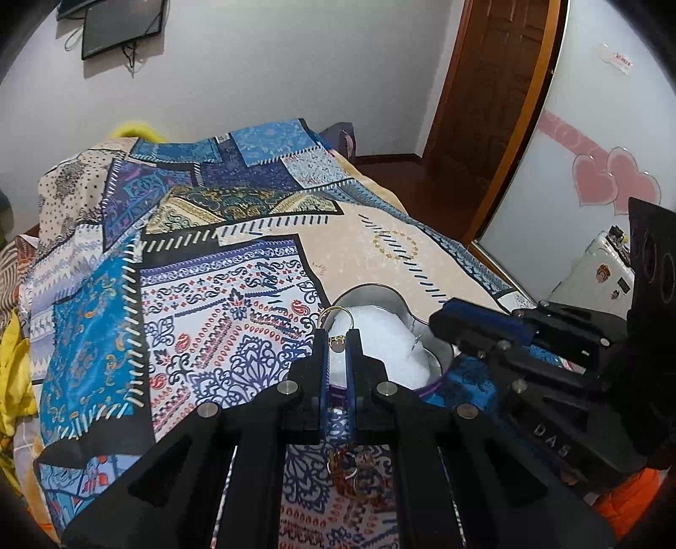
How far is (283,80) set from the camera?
1073 mm

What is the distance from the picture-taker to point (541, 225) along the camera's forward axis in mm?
856

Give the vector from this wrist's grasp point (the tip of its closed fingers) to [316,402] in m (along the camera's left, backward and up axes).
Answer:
(0.007, 0.053, -0.008)

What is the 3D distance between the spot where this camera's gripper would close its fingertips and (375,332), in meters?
0.07

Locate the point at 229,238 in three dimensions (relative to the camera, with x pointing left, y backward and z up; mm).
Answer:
(109, -244, 34)

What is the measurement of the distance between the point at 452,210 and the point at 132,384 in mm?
1843

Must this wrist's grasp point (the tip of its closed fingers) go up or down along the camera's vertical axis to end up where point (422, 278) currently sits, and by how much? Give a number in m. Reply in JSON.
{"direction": "up", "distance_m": 0.028}

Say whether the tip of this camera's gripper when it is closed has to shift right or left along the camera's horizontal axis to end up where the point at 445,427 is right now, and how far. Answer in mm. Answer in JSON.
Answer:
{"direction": "right", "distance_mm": 31}

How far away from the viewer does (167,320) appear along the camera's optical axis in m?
0.18

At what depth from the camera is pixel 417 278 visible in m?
0.26

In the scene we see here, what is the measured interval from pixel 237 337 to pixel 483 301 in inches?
9.44

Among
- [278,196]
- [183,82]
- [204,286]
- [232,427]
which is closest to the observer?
[232,427]

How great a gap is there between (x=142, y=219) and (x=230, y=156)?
365 millimetres

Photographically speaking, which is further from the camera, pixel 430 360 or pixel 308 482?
pixel 430 360

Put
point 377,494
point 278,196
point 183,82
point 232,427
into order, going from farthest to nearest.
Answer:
point 183,82
point 278,196
point 377,494
point 232,427

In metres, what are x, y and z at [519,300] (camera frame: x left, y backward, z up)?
(-0.227, -0.268, -0.036)

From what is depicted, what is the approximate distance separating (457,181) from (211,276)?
1981 millimetres

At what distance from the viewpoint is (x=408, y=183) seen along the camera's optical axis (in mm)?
1788

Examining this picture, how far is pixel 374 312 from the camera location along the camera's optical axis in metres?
0.21

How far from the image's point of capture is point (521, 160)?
0.84m

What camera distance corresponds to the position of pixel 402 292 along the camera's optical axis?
0.25 m

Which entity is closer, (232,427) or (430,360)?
(232,427)

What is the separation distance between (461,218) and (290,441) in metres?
1.79

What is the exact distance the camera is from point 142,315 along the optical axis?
0.579 ft

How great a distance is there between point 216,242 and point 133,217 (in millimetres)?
192

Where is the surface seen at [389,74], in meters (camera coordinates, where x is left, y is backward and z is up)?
(-0.335, -1.332, 1.310)
